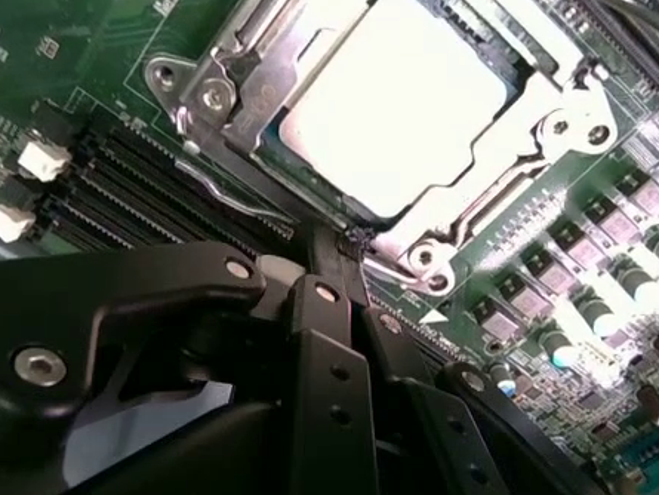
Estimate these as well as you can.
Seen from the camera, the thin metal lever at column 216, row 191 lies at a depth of 156 mm.
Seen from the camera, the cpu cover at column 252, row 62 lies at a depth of 137 mm.
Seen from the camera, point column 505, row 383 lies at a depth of 185 mm.
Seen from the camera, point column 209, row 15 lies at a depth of 137 mm.
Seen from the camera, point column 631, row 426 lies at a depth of 208 mm.
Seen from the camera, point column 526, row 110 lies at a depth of 146 mm.
